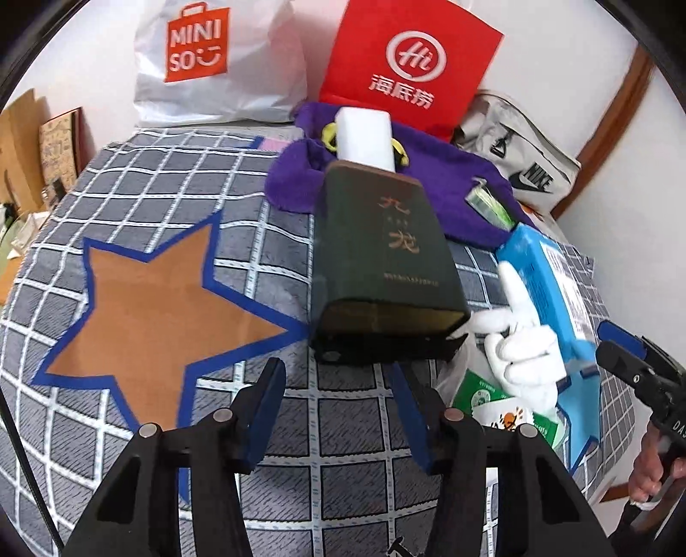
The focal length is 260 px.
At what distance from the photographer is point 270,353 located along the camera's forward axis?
0.147m

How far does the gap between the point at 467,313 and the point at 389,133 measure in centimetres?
19.7

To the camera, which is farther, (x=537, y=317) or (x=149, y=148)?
(x=149, y=148)

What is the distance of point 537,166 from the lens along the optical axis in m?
0.352

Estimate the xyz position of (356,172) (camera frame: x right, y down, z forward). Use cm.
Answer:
(1.2, -8.6, 16.6)

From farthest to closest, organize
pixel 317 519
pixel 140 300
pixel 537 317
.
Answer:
pixel 537 317 → pixel 140 300 → pixel 317 519

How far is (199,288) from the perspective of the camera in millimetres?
152

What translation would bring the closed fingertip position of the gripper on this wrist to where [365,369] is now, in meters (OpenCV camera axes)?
(0.017, 0.010, 0.028)

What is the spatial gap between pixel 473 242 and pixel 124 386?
1.063 feet

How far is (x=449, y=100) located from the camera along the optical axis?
295 millimetres

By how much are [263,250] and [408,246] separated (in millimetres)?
100

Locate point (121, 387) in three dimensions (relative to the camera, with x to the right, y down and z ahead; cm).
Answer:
(-12.5, 5.2, 10.7)

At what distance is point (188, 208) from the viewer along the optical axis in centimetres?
18.7

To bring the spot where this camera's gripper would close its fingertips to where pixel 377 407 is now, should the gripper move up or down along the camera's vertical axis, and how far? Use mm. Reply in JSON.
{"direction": "down", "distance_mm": 31}

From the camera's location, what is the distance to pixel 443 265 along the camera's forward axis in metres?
0.136

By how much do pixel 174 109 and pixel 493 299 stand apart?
0.444 metres

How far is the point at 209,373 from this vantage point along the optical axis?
0.427 feet

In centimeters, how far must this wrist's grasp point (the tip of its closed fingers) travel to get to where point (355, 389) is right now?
3.0

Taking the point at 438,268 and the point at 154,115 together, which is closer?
the point at 438,268

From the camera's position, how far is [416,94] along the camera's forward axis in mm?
293

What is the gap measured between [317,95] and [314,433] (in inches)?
17.16

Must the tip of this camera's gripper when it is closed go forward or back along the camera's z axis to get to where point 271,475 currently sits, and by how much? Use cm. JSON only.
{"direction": "back", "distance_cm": 2.0}

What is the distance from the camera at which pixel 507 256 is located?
24.9 cm

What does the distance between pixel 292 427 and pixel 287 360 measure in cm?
3.9

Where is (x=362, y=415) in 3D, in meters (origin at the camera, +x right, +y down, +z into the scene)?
(0.014, 0.069, 0.143)

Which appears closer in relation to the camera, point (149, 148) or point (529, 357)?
point (529, 357)

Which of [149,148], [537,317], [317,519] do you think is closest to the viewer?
[317,519]
